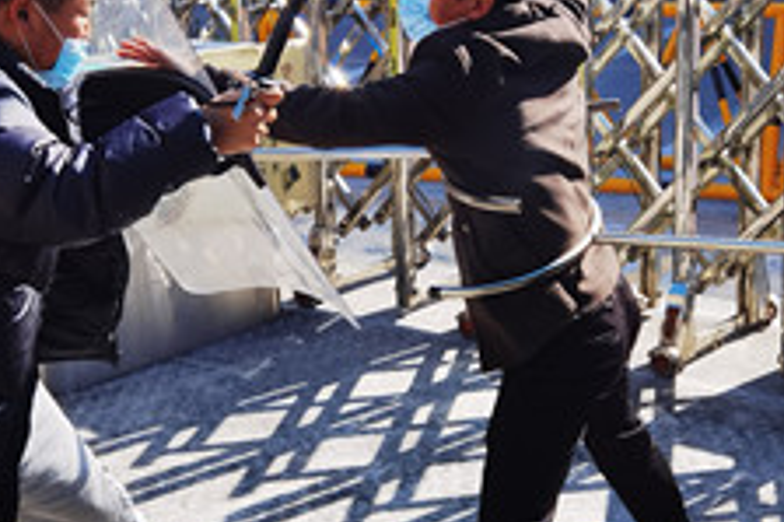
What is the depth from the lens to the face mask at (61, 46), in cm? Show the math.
Edges: (42, 2), (43, 86)
Real size across the view ≈ 12.7 cm
Size in pixels = √((43 - 42)² + (86 - 2)²) = 84 px
Focal length ≈ 1640 px
Distance from the camera = focal length × real size / size in pixels = 1640 × 12.7 / 84 = 248.0 cm
